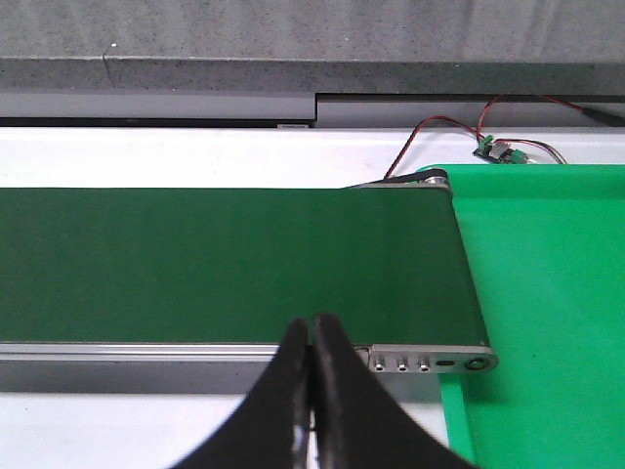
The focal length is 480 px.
Estimate the real-world distance between the surface at (420, 137) and the surface at (409, 195). Answer in cm. Tell me briefly.

Going straight from the surface at (420, 137) to the surface at (409, 195) covers 19.1 cm.

how far away is the surface at (409, 195) from the camera in this shot
Answer in cm. Tell me briefly.

The distance between the lens and the surface at (409, 195) is 39.9 cm.

Compute the depth difference, the surface at (68, 130) minus the surface at (592, 273). Answer in cm. Tell me briefly.

Depth-wise, the surface at (68, 130) exceeds the surface at (592, 273) by 16.4 cm.

